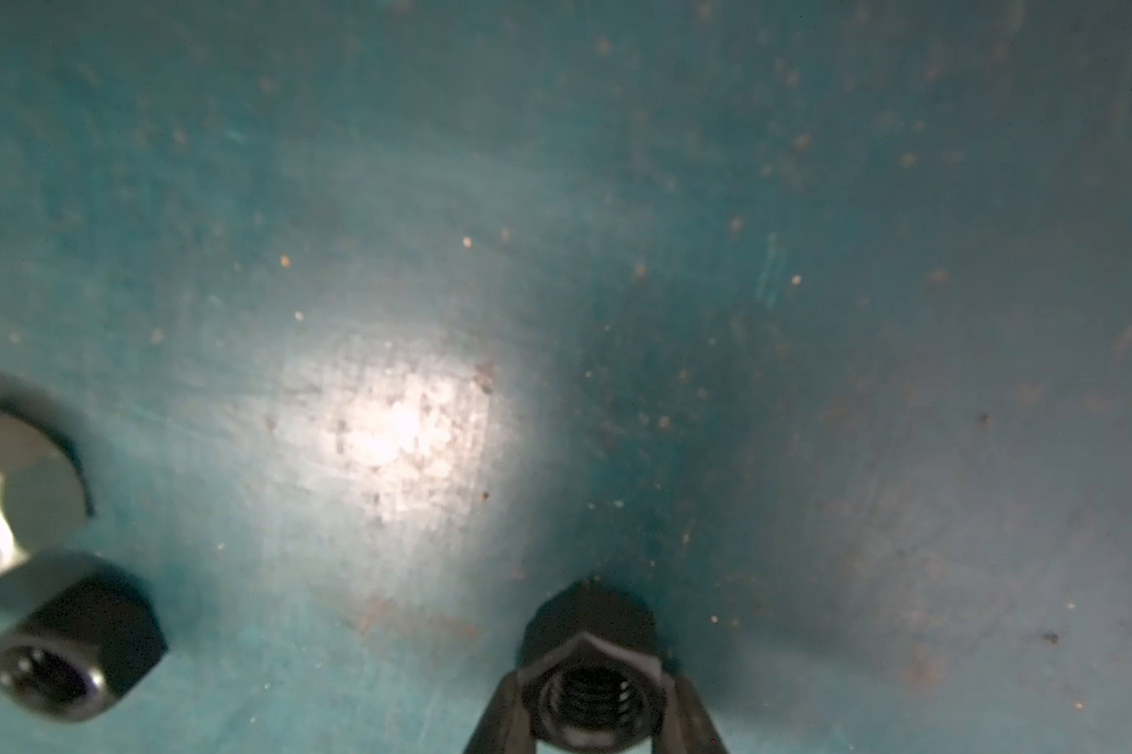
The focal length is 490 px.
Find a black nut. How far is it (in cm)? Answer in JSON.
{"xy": [71, 659], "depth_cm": 8.6}
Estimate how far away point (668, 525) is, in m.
0.085
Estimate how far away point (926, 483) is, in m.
0.080
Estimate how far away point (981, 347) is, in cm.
7.3
